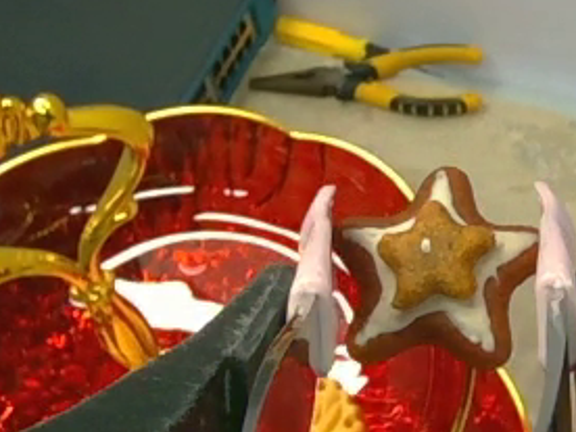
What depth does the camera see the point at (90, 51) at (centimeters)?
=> Maybe 64 cm.
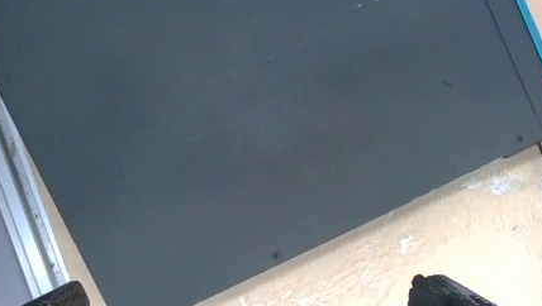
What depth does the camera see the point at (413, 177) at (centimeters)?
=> Maybe 31 cm.
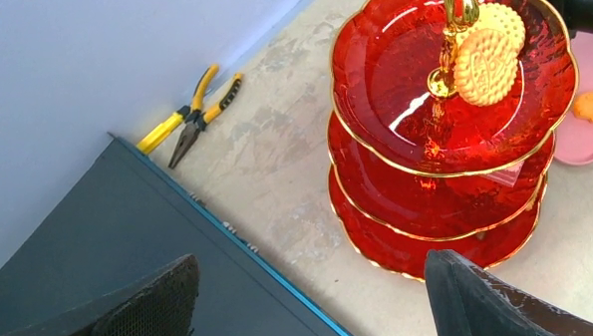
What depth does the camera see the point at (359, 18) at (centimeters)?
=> Maybe 30 cm.
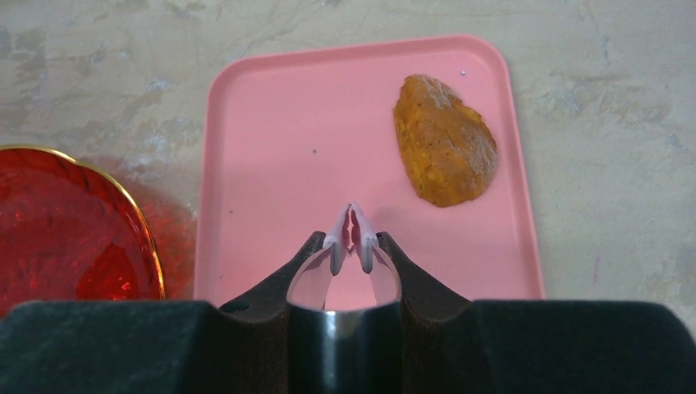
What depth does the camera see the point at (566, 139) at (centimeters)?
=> Maybe 24 cm.
